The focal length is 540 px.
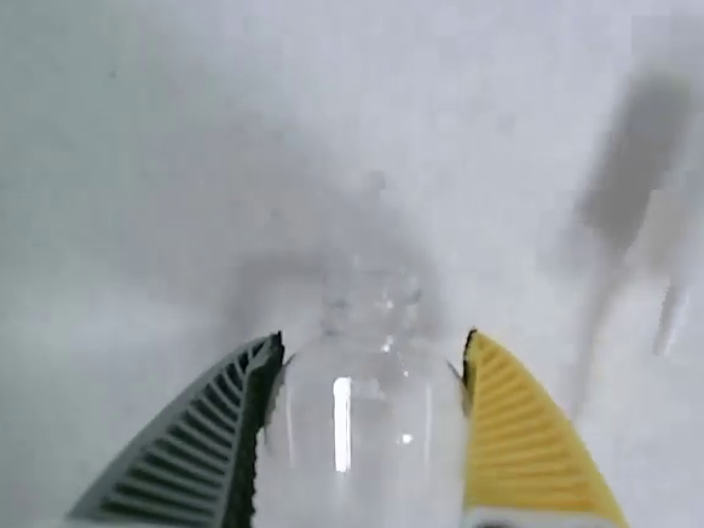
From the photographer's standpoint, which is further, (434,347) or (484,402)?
(434,347)

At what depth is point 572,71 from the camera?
0.119 metres

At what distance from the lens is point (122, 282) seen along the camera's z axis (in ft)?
0.428

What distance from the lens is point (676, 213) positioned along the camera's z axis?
12.7 cm

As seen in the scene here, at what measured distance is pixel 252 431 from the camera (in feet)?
0.320

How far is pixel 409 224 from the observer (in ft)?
0.418

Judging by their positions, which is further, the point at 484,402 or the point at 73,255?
the point at 73,255

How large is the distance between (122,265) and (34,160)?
0.030 metres

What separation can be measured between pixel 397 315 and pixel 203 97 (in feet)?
0.210

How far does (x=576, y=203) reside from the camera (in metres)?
0.127

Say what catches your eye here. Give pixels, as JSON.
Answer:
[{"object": "clear bottle", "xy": [365, 436]}]

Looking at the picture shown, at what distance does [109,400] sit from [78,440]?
0.015 metres

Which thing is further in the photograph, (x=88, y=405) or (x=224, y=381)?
(x=88, y=405)

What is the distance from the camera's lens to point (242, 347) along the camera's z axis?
118 millimetres

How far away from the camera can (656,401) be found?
141mm

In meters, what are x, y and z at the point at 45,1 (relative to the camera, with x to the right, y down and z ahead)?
(-0.064, -0.055, 0.114)

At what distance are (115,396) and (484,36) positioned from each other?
0.402 feet

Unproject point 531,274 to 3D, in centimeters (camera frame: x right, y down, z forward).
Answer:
(4.3, 0.3, 13.1)
